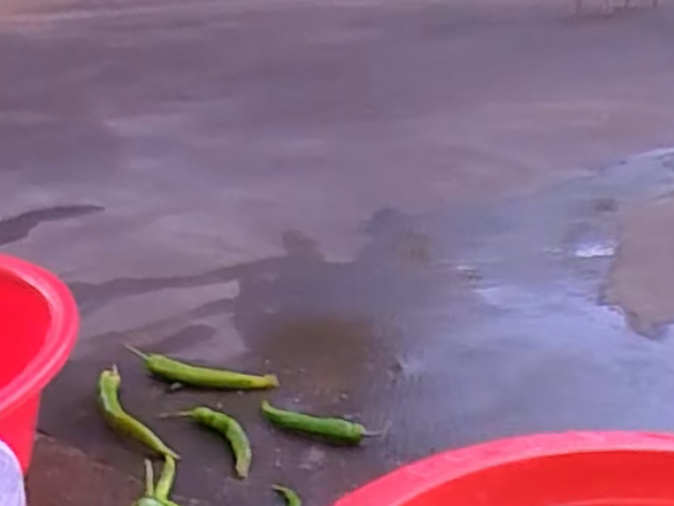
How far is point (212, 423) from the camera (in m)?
1.042
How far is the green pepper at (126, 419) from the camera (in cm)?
105.9
